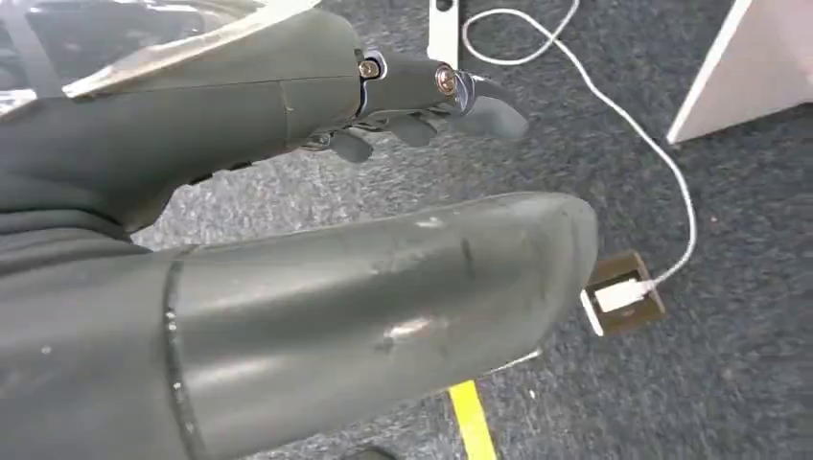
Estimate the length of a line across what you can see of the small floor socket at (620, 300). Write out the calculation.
Actual size: about 12.1 cm
Edges: (607, 259), (630, 328)
Apparent size = sqrt((630 - 607)^2 + (328 - 259)^2) = 73 px
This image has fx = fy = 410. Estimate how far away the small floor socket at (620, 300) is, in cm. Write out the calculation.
Distance from the camera = focal length * actual size / apparent size = 410 * 12.1 / 73 = 68.0 cm
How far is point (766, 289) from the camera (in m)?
0.67
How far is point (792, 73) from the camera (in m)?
0.56
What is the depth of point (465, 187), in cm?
77.9
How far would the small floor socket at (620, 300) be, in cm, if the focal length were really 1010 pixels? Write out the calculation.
Distance from the camera = focal length * actual size / apparent size = 1010 * 12.1 / 73 = 167.4 cm
